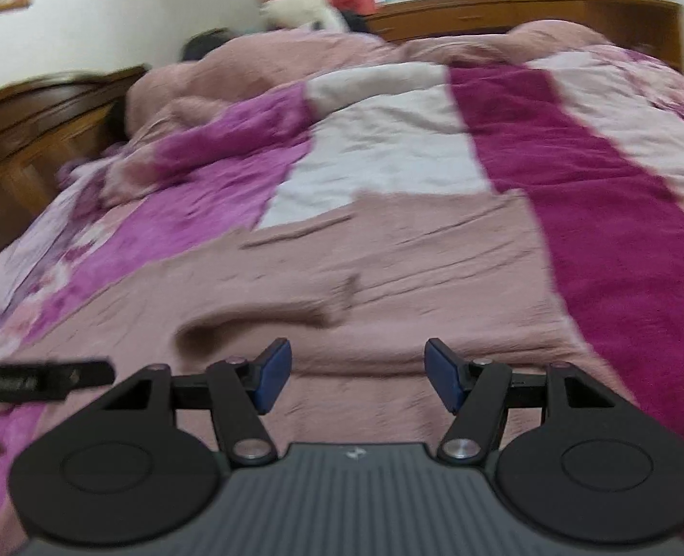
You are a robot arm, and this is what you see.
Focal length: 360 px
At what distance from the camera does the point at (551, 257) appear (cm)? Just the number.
24.2

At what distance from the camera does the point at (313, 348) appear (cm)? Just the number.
21.4

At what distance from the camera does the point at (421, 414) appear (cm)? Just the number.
17.6

